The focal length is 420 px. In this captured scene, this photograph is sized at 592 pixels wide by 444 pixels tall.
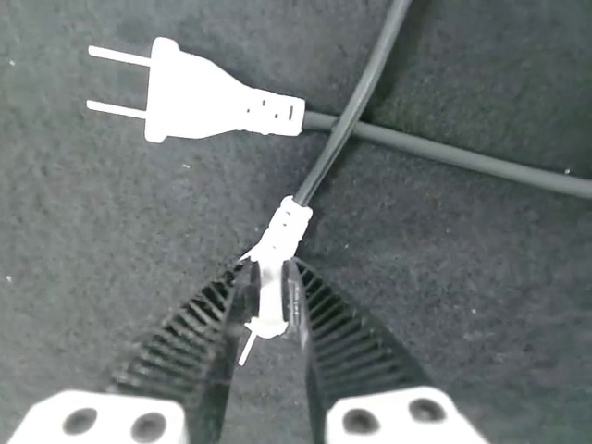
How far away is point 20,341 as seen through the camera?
148mm

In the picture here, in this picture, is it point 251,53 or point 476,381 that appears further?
point 476,381

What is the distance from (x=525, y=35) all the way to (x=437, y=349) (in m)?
0.088

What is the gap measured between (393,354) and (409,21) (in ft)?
0.244

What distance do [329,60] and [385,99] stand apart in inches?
0.64

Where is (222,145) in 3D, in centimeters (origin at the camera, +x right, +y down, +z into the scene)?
(-1.8, -1.9, 11.2)

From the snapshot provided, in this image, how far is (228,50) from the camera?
0.335 ft

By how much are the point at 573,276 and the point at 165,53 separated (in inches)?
4.73

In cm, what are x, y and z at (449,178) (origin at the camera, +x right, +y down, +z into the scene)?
(4.1, -1.0, 10.8)

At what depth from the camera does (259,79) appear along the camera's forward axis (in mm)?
104

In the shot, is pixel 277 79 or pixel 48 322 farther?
pixel 48 322

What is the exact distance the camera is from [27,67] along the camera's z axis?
0.358 feet

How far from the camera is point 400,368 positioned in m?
0.089

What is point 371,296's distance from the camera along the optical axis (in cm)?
12.4

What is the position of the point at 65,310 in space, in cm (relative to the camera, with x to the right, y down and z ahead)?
(-7.5, 3.1, 14.0)

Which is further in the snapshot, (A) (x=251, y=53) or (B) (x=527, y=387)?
(B) (x=527, y=387)

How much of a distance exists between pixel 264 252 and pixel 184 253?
25mm

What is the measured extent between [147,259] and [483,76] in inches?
4.09

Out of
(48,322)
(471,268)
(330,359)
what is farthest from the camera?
(48,322)

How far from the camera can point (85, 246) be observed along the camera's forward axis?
0.129m

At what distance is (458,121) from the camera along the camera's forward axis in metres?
0.102

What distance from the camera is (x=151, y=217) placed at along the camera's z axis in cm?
12.3

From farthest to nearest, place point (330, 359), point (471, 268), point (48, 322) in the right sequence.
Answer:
point (48, 322) > point (471, 268) > point (330, 359)
